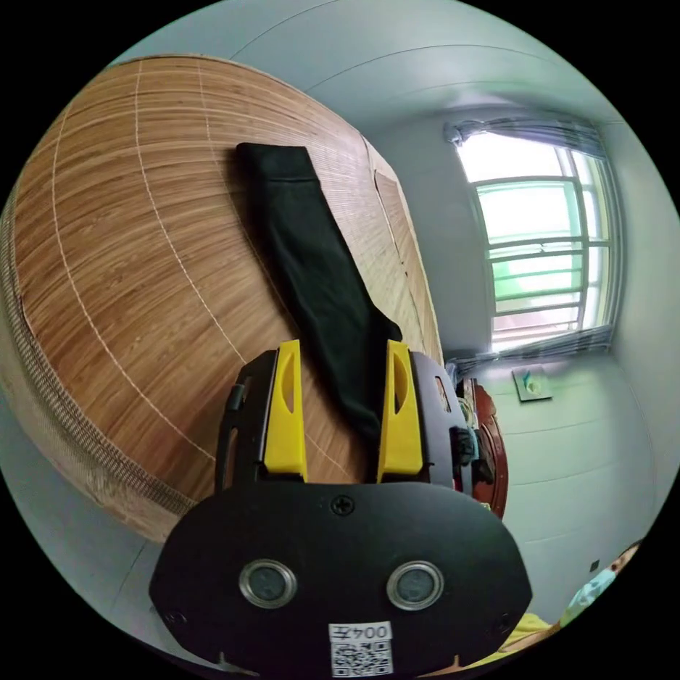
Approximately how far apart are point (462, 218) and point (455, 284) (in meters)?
0.989

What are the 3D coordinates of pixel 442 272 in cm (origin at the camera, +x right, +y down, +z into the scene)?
(151.8, -100.1, 272.0)

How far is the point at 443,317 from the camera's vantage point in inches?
123.96

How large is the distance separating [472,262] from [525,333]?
6.776 feet

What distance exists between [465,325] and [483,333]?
40.7 cm

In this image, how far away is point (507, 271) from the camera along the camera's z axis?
8.085ft

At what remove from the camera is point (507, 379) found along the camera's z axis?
2865 millimetres

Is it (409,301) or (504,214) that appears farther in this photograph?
(504,214)

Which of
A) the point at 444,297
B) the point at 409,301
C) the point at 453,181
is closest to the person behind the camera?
the point at 409,301

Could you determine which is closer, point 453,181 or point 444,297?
point 453,181

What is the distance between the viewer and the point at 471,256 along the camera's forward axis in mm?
2439

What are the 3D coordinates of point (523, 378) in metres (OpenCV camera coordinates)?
(3.223, 0.656, 2.665)

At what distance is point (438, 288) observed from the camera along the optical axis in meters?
2.873

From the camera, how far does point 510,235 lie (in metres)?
2.181

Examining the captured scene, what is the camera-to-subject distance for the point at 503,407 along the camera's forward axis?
2.535m

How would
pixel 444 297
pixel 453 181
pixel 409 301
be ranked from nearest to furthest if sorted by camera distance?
1. pixel 409 301
2. pixel 453 181
3. pixel 444 297

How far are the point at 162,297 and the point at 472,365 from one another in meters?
4.065

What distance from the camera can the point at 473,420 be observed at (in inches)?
71.18

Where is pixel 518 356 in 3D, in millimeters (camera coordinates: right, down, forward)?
(3282, 276, 2883)

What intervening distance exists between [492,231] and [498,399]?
2635mm

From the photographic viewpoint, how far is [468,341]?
10.682 feet

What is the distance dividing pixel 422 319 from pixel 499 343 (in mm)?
3349
